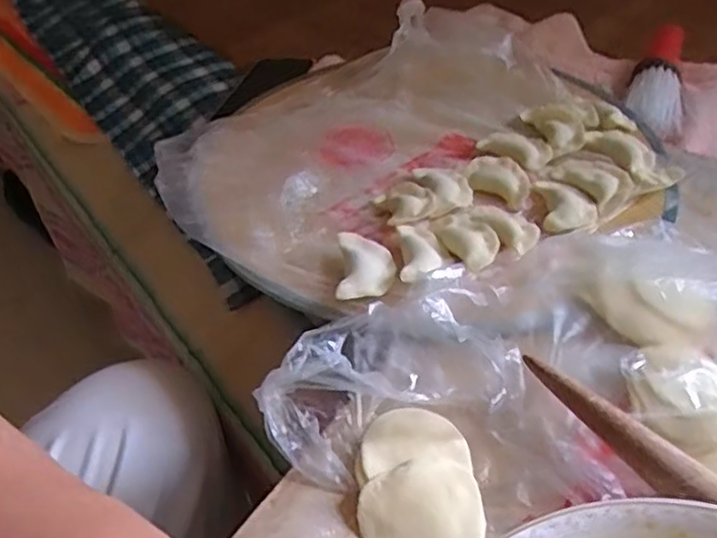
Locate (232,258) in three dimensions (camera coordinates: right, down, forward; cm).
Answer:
(-8.2, -0.7, 42.7)

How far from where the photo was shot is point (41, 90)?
2.829 ft

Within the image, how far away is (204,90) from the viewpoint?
737 mm

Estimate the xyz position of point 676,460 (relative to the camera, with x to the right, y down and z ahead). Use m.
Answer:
(0.141, 0.085, 0.290)

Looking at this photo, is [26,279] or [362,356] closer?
[362,356]

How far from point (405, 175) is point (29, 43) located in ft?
2.423

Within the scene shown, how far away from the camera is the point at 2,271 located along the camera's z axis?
1.470m

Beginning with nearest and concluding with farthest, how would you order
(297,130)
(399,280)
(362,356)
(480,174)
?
(362,356), (399,280), (480,174), (297,130)

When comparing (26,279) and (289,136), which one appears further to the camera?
(26,279)

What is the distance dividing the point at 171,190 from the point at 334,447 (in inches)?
10.02

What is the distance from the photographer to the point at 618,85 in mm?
604

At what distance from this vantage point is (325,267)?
420mm

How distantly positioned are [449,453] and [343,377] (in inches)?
2.53

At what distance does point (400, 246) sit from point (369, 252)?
2.6cm

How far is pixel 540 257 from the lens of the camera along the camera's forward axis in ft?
1.298

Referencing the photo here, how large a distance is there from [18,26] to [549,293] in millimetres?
998

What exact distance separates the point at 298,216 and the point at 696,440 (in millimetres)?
276

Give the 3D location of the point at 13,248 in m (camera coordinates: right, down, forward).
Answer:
(-0.774, -0.045, 1.466)

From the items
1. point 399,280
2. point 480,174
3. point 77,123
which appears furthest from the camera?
point 77,123

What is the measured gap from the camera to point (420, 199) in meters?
0.449

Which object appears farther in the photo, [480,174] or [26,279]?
[26,279]

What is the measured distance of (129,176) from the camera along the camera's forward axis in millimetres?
696

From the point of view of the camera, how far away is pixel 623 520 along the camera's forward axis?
234 millimetres
